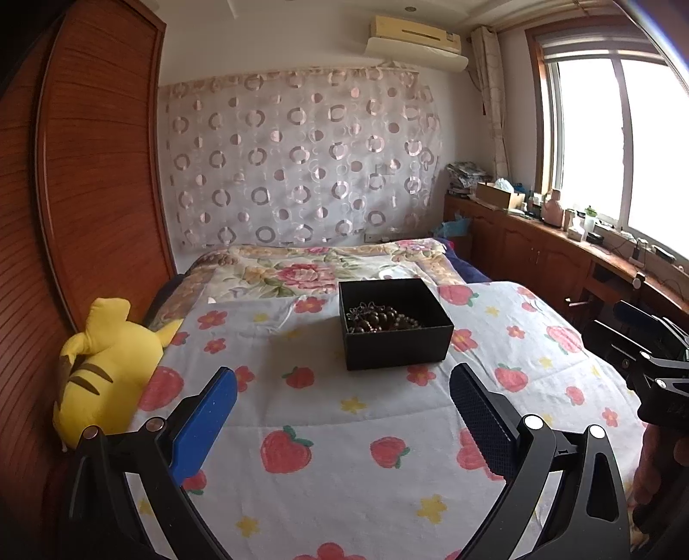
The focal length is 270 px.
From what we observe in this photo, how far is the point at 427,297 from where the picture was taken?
36.3 cm

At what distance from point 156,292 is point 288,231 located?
1.283 m

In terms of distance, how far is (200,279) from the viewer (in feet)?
3.504

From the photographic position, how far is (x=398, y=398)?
26.8 cm

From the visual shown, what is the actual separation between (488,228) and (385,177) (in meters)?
0.914

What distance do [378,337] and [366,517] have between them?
18.5cm

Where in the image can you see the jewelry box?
[395, 323]

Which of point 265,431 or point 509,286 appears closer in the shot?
point 265,431

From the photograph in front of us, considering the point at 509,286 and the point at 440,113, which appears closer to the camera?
the point at 509,286

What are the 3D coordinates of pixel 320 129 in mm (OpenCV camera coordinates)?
(-181, -1262, 1758)

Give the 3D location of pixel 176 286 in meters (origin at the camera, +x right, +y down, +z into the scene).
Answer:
(-0.757, -0.029, 1.029)

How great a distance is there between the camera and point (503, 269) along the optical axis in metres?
1.578

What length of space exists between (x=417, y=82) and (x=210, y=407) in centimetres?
248.6

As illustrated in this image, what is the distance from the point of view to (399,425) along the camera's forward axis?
0.236 meters

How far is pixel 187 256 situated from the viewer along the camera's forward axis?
78.80 inches

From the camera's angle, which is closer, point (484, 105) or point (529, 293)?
point (529, 293)

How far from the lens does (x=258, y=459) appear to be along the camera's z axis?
0.657 ft

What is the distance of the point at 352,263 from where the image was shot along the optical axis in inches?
50.82
